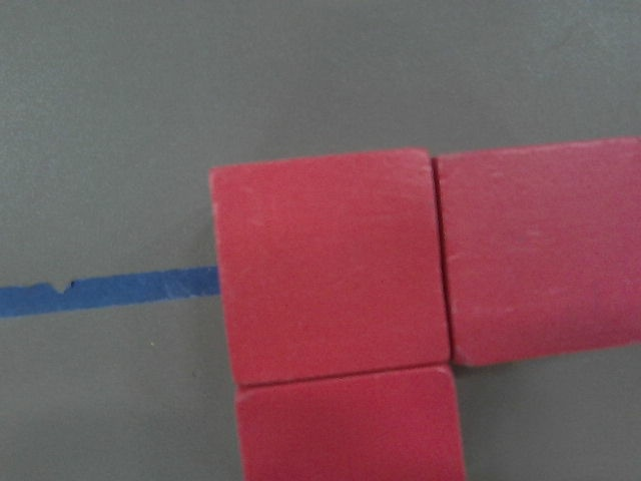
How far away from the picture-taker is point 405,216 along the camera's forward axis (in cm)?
10.8

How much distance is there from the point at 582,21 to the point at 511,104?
39 millimetres

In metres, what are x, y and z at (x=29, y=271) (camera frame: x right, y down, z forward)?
(-0.094, 0.009, 0.151)

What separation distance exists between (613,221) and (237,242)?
3.52 inches

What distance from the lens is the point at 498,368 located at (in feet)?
0.53

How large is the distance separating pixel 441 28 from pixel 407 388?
0.388ft

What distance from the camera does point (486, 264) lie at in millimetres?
110

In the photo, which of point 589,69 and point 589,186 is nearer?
point 589,186

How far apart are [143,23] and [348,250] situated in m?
0.11

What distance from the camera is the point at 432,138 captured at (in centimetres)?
15.7

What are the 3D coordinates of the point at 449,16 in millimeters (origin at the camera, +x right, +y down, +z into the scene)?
(43, -76, 157)

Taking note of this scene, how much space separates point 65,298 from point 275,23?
0.372ft

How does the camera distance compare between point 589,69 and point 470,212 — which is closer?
point 470,212

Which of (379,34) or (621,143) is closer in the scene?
(621,143)

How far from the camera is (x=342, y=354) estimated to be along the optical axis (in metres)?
0.11

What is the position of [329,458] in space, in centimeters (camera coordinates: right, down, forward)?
(0.2, 5.1, 11.0)

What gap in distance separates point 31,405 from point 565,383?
0.593ft

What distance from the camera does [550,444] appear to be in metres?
0.16

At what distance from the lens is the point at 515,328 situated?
0.11 metres

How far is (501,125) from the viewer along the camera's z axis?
0.521 ft

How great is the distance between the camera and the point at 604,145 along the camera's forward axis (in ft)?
0.37
